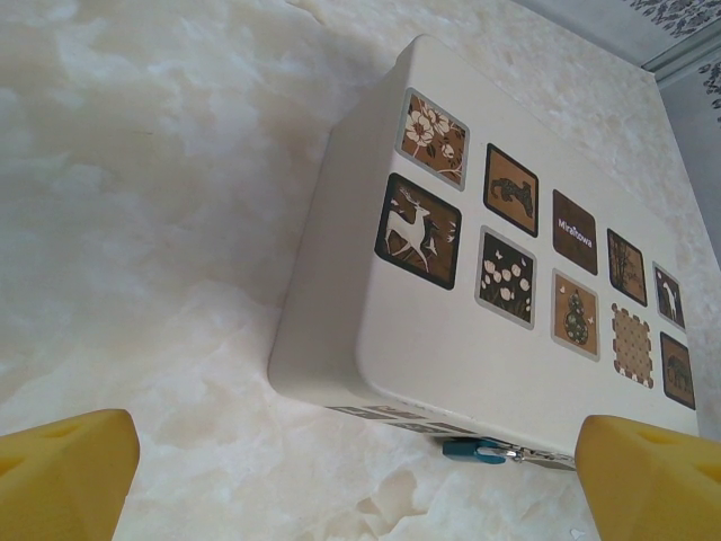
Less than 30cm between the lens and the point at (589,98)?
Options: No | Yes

No

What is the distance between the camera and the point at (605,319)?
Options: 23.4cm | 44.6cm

23.4cm

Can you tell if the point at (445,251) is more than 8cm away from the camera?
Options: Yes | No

Yes

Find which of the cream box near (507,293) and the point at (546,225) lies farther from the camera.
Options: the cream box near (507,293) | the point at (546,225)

the point at (546,225)

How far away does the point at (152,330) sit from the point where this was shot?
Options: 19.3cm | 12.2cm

19.3cm

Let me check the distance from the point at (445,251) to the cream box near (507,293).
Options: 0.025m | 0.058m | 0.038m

0.038m

